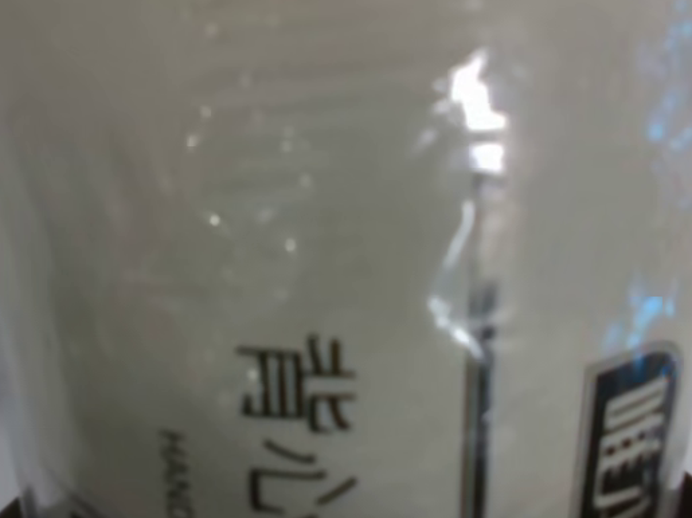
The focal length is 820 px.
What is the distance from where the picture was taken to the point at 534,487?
0.069 meters

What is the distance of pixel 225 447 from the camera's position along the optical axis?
0.218 ft

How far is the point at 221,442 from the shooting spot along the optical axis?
0.067m

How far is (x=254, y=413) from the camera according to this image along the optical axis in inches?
2.58
